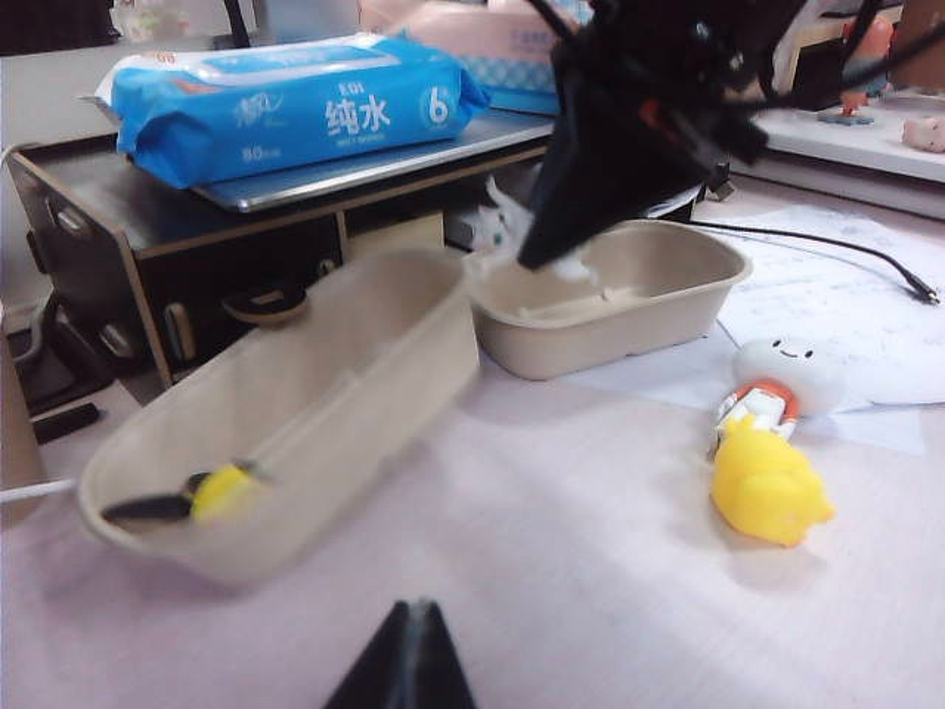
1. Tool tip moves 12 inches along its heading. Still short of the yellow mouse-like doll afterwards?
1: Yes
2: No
2
